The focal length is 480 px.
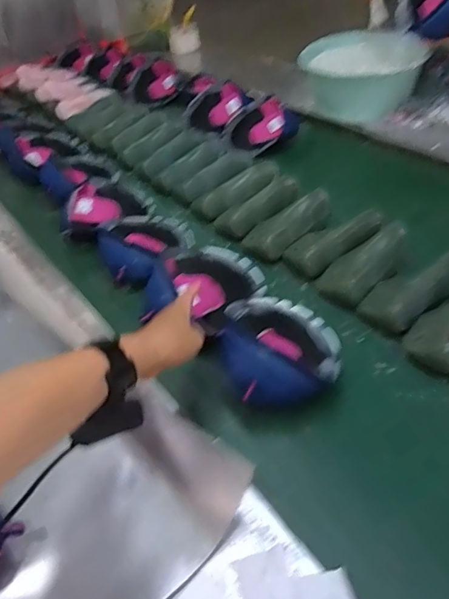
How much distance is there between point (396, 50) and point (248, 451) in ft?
3.76

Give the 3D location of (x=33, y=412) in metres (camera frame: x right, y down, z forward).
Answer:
(-0.141, 0.083, 0.353)

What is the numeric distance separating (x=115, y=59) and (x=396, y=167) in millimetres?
1192

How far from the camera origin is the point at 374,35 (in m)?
1.25

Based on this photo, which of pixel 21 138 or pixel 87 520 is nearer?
pixel 87 520

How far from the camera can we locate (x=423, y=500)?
1.772 feet

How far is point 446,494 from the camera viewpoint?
0.54 meters

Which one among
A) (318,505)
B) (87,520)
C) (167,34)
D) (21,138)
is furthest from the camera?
(167,34)

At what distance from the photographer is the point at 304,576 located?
44.9 centimetres

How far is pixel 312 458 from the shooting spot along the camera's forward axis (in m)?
0.60

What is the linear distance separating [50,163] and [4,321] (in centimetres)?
51.1

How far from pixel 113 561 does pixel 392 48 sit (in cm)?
132.6

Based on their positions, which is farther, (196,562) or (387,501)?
(387,501)

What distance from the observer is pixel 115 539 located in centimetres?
49.1

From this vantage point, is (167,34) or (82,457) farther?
(167,34)

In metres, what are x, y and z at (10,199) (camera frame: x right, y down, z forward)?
(-0.515, -0.240, 1.143)

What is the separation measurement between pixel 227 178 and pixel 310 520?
70.5 centimetres

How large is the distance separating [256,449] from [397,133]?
0.87 metres

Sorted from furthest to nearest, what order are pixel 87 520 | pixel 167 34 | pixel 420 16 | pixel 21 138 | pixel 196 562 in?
1. pixel 167 34
2. pixel 21 138
3. pixel 420 16
4. pixel 87 520
5. pixel 196 562

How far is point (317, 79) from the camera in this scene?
125.6 centimetres

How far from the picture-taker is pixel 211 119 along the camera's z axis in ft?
4.38

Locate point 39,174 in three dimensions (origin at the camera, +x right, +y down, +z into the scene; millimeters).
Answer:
(-430, -290, 1109)

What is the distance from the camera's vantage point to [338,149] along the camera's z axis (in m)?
1.16
